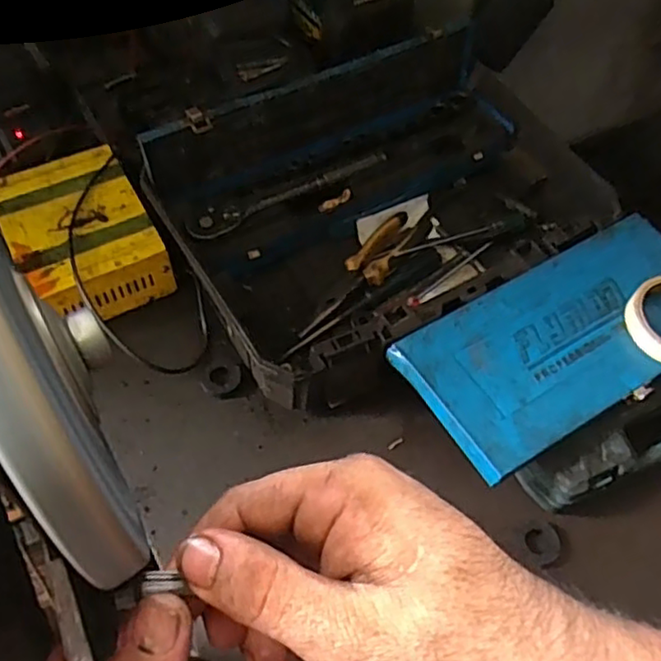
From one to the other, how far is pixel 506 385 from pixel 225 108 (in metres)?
0.407

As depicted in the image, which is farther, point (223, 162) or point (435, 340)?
point (223, 162)

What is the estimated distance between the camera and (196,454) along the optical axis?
1.991 feet

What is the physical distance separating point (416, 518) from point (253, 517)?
5.4cm

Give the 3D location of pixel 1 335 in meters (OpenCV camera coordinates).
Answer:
(-0.069, 0.001, 0.134)

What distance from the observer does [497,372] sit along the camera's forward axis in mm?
570

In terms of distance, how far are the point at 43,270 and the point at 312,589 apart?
534 mm

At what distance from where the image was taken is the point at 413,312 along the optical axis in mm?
605

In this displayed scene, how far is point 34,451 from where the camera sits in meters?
0.137

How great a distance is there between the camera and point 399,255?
2.259 feet

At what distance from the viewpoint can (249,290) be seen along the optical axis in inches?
27.26

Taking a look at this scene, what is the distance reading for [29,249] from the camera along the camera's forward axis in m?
0.636

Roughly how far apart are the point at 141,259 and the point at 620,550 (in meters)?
0.529

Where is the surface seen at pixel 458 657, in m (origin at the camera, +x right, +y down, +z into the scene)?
(0.035, 0.090, 0.177)

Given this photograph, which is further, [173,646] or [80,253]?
[80,253]

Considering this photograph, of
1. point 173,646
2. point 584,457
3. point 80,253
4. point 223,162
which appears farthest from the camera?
point 223,162

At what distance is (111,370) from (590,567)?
48.8 cm

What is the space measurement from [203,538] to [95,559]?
0.147 ft

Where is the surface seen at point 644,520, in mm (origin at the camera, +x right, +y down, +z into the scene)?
(289, 175, 590)

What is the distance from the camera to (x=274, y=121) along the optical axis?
71.1 centimetres

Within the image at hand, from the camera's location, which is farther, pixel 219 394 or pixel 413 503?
pixel 219 394

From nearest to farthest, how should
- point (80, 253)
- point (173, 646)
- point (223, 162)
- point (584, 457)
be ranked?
point (173, 646) → point (584, 457) → point (80, 253) → point (223, 162)

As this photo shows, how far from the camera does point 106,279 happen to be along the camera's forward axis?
63.3 centimetres
